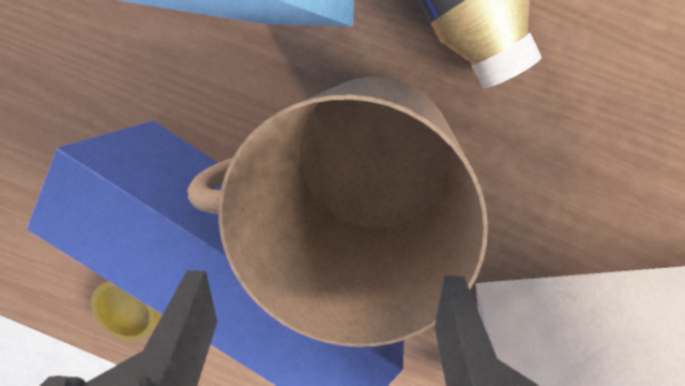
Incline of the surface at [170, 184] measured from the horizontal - 90 degrees
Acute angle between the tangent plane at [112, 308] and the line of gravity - 89 degrees
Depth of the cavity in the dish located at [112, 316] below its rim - 8mm
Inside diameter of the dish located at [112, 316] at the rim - 42mm
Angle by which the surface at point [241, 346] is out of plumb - 90 degrees
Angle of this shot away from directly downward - 20 degrees
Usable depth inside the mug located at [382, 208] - 114mm
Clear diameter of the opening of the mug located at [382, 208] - 95mm
